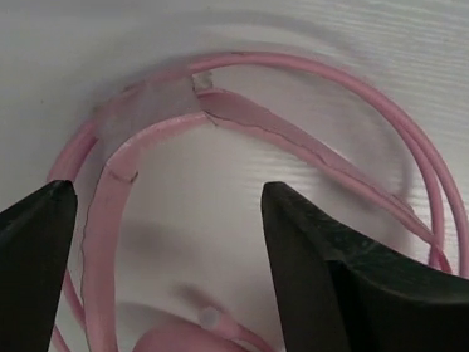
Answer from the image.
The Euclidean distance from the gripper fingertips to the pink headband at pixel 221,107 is 0.07 m.
